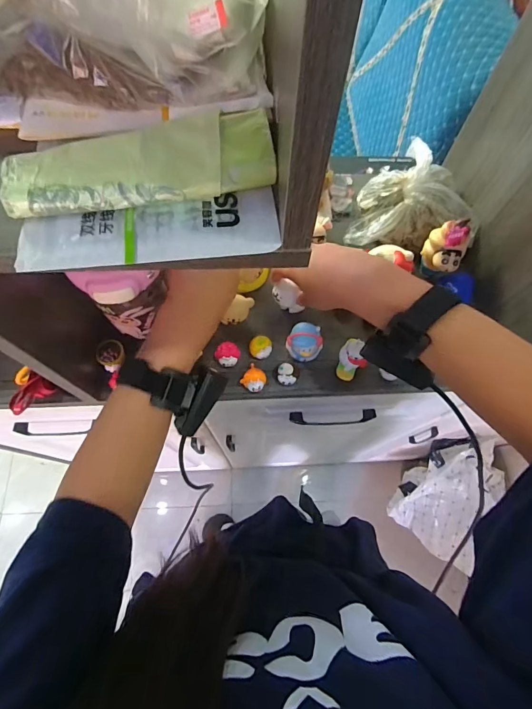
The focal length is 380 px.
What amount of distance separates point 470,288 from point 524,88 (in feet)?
0.718

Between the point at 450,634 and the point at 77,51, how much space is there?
1.370 feet

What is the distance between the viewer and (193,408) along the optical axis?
14.93 inches

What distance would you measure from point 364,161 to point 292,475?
3.424 ft

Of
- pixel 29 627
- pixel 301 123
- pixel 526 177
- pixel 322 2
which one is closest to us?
pixel 322 2

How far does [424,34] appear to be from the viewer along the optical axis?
3.389ft

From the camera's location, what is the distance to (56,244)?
0.191 m

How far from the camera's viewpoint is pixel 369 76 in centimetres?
134.1

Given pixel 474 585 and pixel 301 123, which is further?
pixel 474 585

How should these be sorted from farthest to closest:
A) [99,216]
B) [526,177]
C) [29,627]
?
1. [526,177]
2. [29,627]
3. [99,216]

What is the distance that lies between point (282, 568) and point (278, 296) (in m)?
0.300

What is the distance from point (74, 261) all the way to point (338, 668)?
0.293m

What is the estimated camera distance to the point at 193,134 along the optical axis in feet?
0.647

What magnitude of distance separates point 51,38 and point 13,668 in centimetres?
33.8

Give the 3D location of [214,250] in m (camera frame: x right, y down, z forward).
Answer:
(-0.026, -0.053, 0.194)

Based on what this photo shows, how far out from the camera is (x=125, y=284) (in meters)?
0.340

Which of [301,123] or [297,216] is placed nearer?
[301,123]

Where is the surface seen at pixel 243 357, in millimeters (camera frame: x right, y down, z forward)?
(-28, 3, 473)

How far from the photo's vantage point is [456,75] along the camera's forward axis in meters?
0.909

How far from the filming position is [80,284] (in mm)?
343

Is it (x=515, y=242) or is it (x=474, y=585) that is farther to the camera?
(x=515, y=242)

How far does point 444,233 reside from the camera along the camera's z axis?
1.489ft

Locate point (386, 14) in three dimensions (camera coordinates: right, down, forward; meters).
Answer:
(0.415, -1.168, 1.305)
